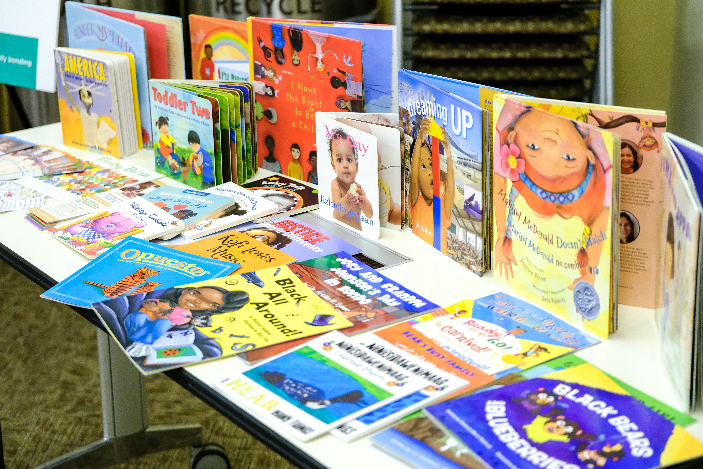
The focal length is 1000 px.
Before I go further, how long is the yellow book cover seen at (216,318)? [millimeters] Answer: 270 mm
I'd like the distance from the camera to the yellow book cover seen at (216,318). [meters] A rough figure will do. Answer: 1.16 m
